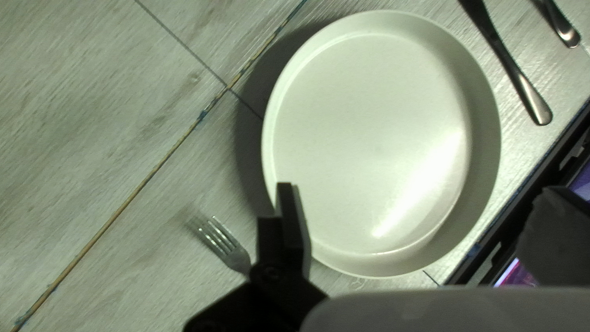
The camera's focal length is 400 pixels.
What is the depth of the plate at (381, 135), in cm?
39.7
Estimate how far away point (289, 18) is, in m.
0.371
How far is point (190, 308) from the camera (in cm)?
37.3
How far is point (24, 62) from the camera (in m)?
0.326
